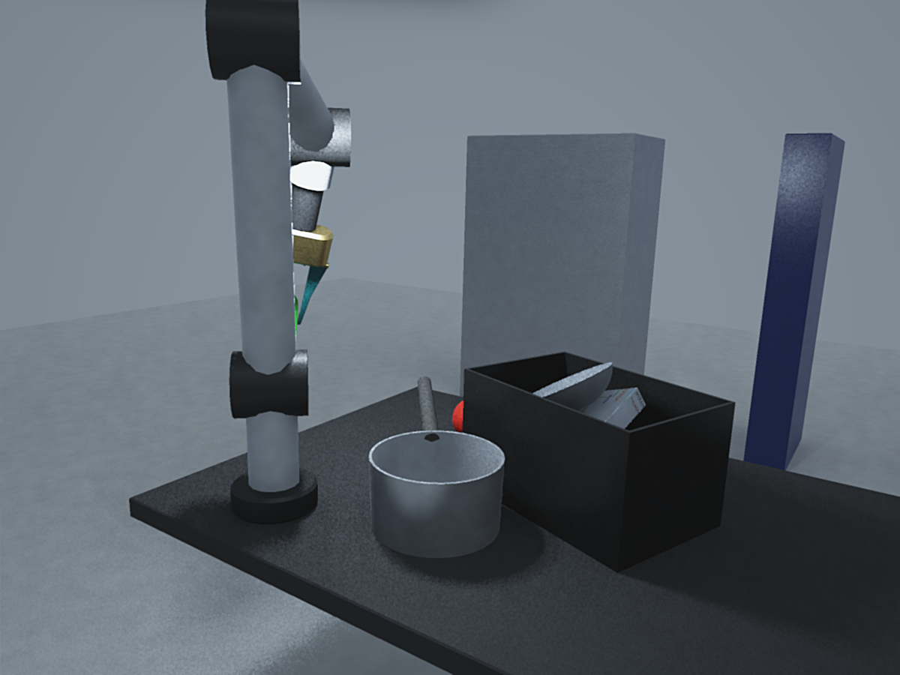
> What distance separates the bowl seen at [580, 390] from the camera (feet)? Tell me briefly.
Roughly 2.9 feet.
> depth of the spot at pixel [554, 212] relative to the spot at pixel [609, 460], how much more
[feet] Tell me briefly.
About 7.2 feet further away.
> The pot seen at [435, 506] is how far from the camera (feet)? Answer in a sentence.
It's about 2.6 feet away.
> Of the spot at pixel [14, 360] and the spot at pixel [656, 535], which sits deeper in the scene? Answer in a sentence.
The more distant is the spot at pixel [14, 360].
> Say which is more distant from the camera: the spot at pixel [472, 178] or the spot at pixel [446, 379]. Tell me briefly.
The spot at pixel [446, 379], by depth.
